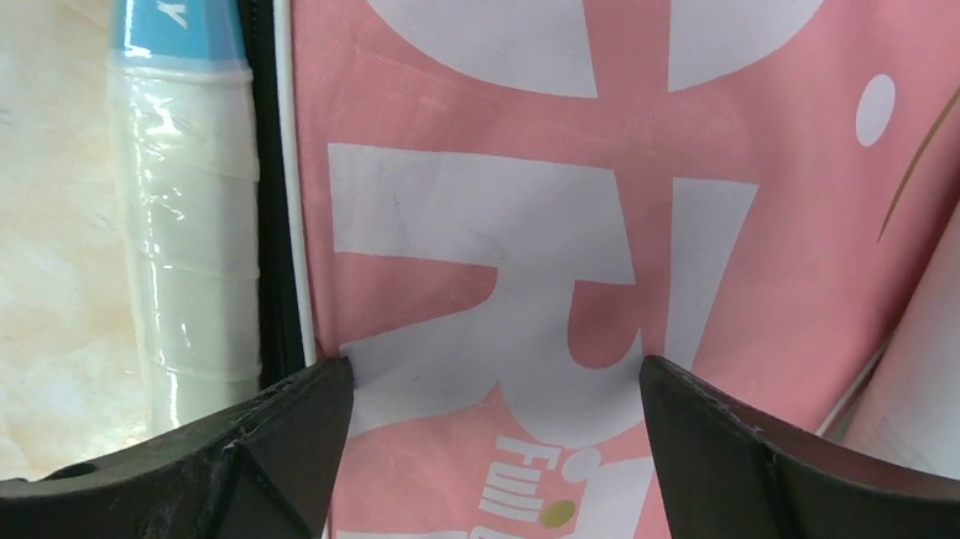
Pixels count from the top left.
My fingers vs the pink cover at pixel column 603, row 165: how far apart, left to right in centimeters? right by 2.7 centimeters
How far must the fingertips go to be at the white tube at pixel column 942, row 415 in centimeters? ~12.1 centimeters
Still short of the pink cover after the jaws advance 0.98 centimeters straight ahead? yes
